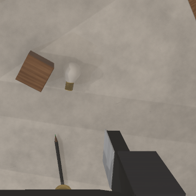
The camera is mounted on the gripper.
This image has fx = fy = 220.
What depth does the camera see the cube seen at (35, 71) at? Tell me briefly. 15.3 in, roughly.
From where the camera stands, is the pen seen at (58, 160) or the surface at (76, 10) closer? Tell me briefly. The surface at (76, 10).
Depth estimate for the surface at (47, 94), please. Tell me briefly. Looks like 18.1 in.
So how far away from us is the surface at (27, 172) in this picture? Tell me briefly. It's roughly 20.2 in from the lens.
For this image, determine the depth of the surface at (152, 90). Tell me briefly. I'd estimate 19.8 in.
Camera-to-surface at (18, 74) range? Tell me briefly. 15.1 in.
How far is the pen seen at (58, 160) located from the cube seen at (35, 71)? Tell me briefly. Roughly 9.0 in in a straight line.
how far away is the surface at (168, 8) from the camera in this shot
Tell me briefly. The surface at (168, 8) sits about 17.7 in away.
